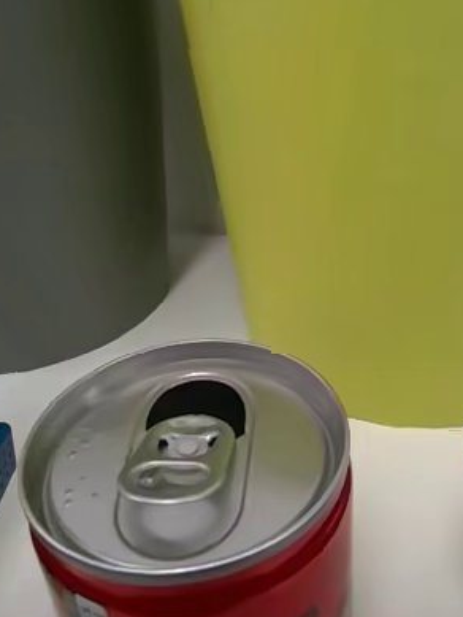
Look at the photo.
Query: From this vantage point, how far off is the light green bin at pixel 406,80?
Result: 173 mm
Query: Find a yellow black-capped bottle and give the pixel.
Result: Can't see any yellow black-capped bottle
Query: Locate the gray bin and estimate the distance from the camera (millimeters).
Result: 16,95, 240 mm
